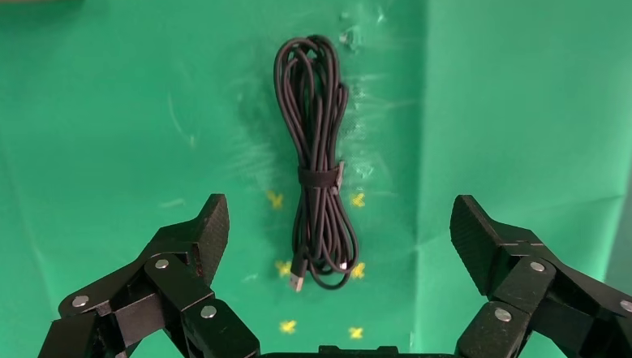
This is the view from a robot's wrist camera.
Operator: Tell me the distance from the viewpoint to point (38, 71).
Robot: 254 millimetres
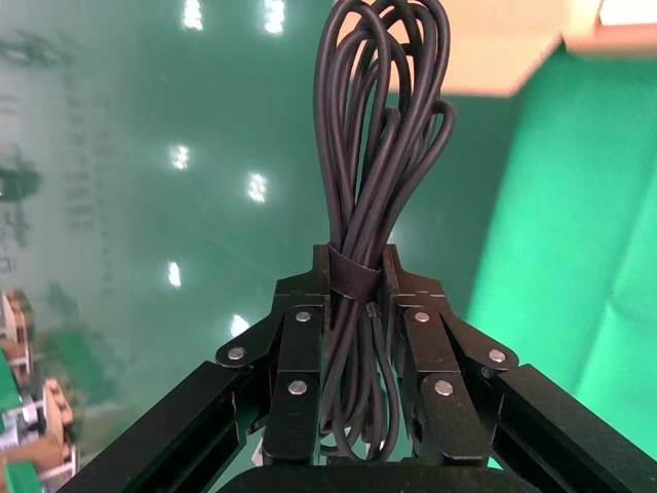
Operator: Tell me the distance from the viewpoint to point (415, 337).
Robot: 113 millimetres
